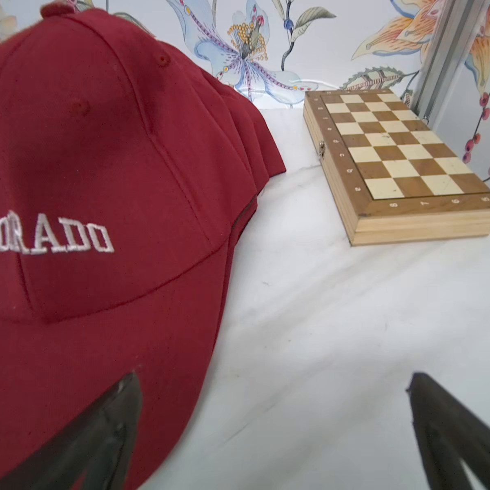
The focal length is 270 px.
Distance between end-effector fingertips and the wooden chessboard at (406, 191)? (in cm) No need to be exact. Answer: 19
